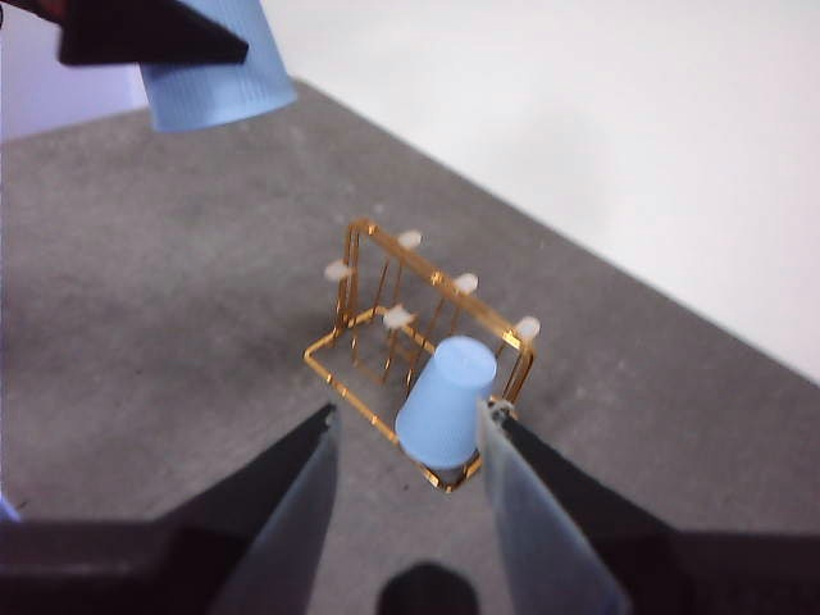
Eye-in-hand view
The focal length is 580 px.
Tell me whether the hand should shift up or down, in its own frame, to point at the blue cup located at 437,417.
Shift down.

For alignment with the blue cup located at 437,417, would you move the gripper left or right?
Confirmed: right.

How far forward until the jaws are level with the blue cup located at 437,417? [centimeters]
31.5cm in the pointing direction.

